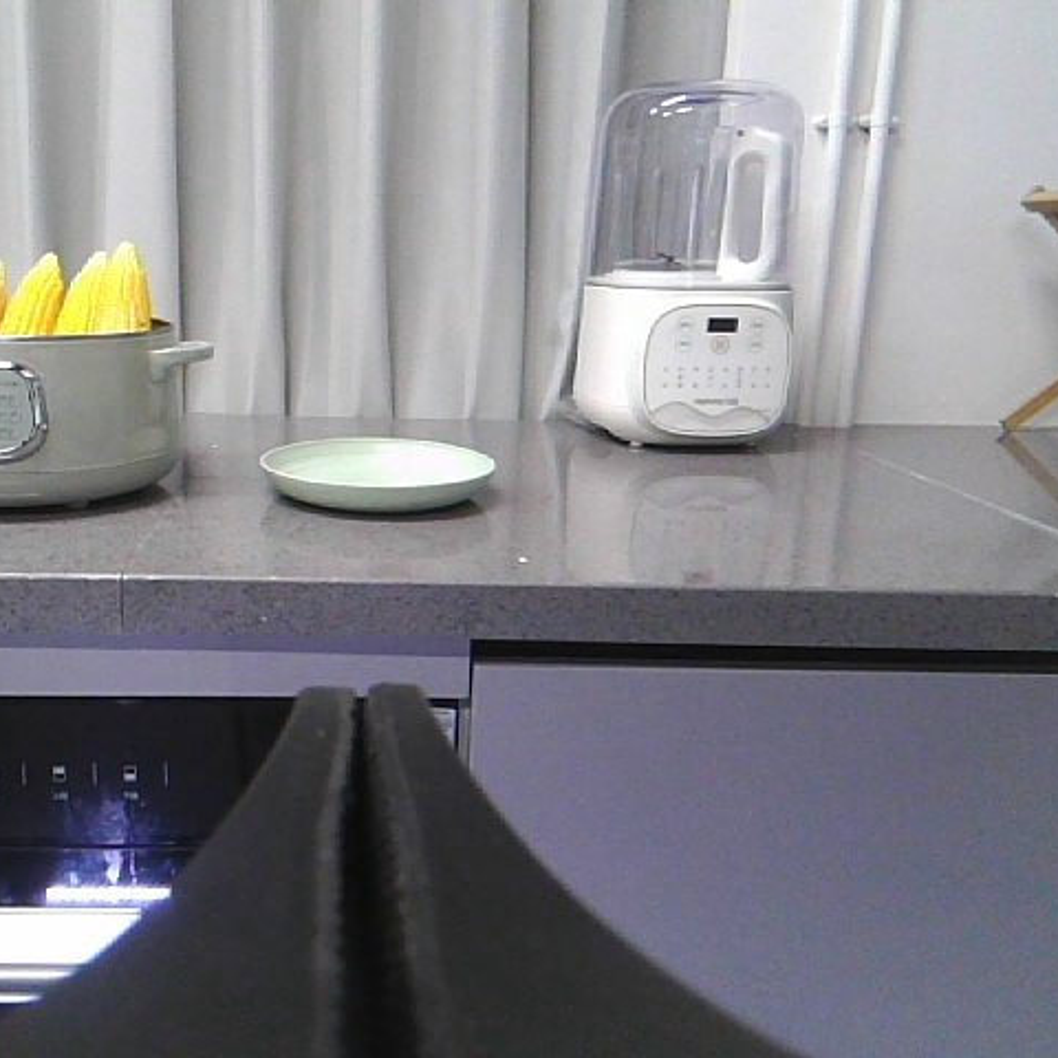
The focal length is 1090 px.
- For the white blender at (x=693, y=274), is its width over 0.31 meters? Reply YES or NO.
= NO
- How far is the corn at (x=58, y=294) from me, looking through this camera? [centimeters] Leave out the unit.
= 97.0
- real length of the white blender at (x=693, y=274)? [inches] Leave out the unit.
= 14.1
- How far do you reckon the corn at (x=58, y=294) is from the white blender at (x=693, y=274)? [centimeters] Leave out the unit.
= 63.0
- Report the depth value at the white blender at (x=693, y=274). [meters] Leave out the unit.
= 1.128
